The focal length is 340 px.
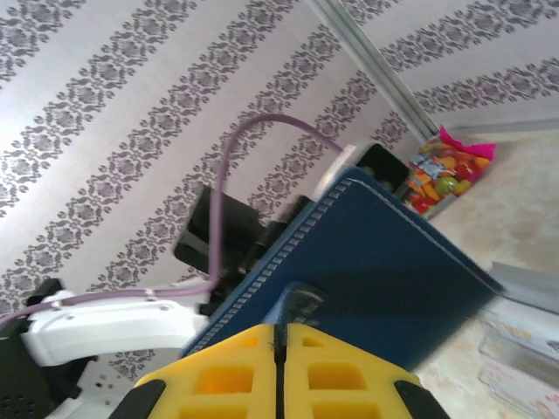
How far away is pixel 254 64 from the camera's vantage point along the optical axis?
2.413 ft

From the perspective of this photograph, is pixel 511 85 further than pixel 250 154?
No

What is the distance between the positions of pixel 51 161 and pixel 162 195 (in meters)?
0.210

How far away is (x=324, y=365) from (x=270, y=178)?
0.727 metres

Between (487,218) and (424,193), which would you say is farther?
(424,193)

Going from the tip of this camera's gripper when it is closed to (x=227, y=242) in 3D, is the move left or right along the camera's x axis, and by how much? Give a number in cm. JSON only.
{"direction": "left", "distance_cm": 4.4}

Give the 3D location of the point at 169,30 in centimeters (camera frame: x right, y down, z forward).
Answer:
(-21.7, -36.0, 67.3)

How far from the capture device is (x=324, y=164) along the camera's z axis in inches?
32.49

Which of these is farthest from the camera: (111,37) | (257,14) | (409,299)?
(257,14)

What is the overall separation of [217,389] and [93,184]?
0.707 meters

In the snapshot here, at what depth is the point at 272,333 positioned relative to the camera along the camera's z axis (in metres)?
0.083

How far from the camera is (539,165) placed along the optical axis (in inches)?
21.28

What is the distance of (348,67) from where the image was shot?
2.639 feet

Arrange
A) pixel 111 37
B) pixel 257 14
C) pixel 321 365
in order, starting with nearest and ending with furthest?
pixel 321 365, pixel 111 37, pixel 257 14

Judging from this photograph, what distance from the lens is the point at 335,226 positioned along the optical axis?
0.115m

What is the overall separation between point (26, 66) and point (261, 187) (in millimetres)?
494

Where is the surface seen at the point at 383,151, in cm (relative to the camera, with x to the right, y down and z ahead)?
(7.1, -4.2, 23.5)

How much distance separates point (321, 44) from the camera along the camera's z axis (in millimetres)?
775

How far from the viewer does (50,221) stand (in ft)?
2.168

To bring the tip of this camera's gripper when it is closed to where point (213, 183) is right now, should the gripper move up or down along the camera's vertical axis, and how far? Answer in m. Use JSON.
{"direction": "up", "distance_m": 0.099}

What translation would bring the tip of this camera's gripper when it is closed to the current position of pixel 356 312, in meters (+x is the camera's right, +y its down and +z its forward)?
(0.029, 0.003, 0.039)

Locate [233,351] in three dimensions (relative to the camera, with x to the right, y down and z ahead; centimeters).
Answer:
(-1.0, 3.0, 7.4)

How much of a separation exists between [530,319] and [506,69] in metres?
0.471

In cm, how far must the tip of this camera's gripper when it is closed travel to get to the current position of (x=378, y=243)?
5.2

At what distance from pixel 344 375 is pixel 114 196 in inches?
28.06

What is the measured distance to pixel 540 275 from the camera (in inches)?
12.23

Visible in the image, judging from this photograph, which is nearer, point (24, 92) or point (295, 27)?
point (24, 92)
